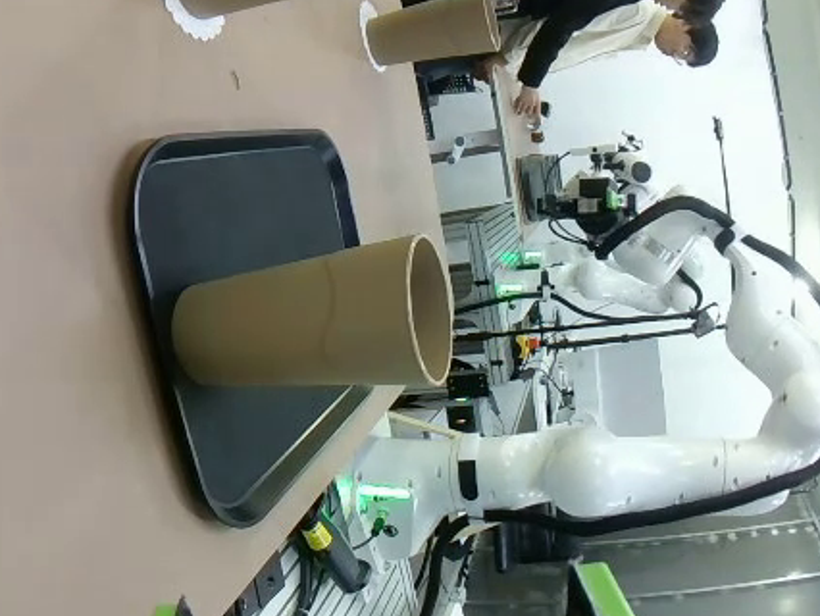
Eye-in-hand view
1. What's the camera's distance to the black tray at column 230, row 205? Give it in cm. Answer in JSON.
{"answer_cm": 48.9}
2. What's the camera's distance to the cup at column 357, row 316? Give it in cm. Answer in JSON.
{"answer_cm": 36.5}
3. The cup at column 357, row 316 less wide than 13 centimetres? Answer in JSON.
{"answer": true}
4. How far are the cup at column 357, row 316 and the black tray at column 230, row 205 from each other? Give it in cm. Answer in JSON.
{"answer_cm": 17.9}
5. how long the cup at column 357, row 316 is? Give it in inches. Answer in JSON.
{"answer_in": 6.7}
